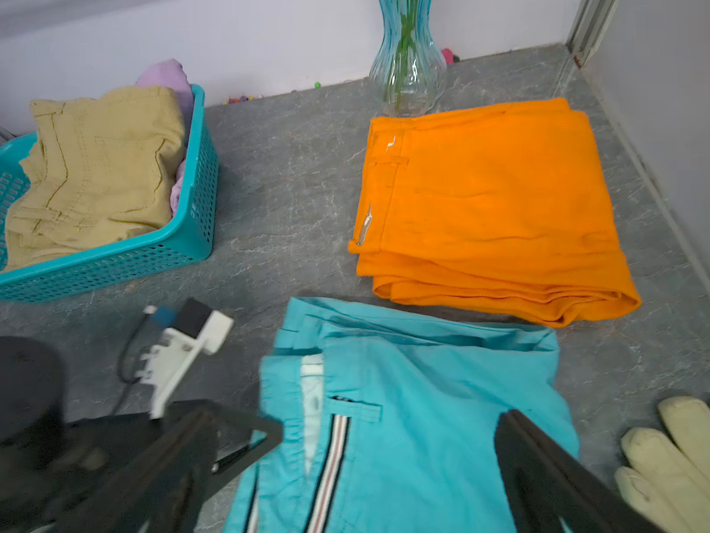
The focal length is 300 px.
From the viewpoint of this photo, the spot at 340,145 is 482 mm away.
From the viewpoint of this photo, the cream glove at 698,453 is 254 mm away.
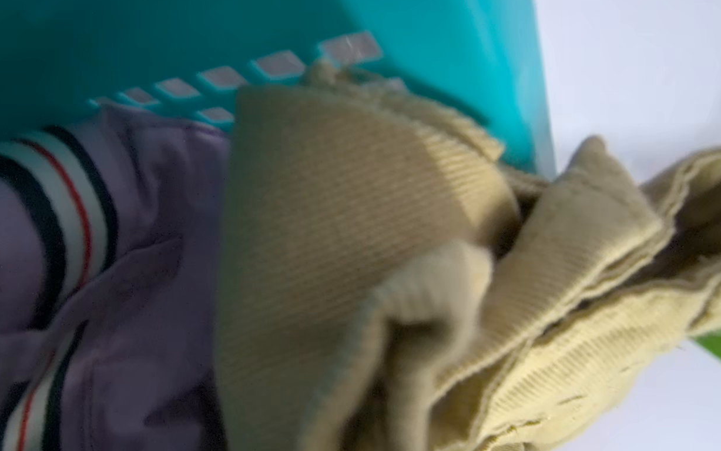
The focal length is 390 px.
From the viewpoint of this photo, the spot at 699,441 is 605 mm away.
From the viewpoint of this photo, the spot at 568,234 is 72 mm away.
